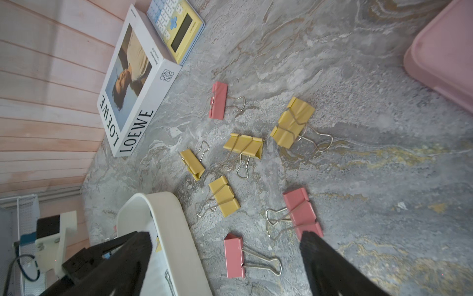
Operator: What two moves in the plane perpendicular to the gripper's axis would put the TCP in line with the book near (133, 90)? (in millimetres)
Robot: 199 millimetres left and 30 millimetres up
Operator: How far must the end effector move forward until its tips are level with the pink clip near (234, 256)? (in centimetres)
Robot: 8.5 centimetres
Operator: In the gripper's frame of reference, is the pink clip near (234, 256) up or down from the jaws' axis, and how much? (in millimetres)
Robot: 153 millimetres down
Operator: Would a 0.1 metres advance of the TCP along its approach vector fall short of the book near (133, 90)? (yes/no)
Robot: Yes
